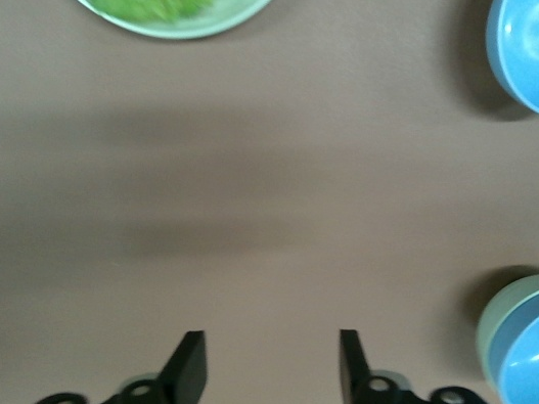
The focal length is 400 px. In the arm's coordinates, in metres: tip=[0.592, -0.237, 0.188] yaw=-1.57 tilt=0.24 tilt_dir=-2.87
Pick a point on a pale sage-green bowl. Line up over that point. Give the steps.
Pale sage-green bowl: at (506, 304)
Spot straight below the gripper: (271, 200)
Error right in the image ≈ 0.205 m
Error up in the image ≈ -0.090 m
Image right, in the arm's axes = (cos(yaw), sin(yaw)) = (cos(-1.57), sin(-1.57)) = (0.001, -1.000)
Image up, in the arm's axes = (-sin(yaw), cos(yaw)) = (1.000, 0.001)
Move = error right × image right + error up × image up = 0.205 × (0.001, -1.000) + (-0.090) × (1.000, 0.001) = (-0.090, -0.205) m
Goal = tip + move = (0.592, -0.237) + (-0.090, -0.205) = (0.502, -0.442) m
Distance to move = √((-0.090)² + (-0.205)²) = 0.224 m
Lined up before moving (within 0.02 m)? 0.224 ≥ 0.02, so no
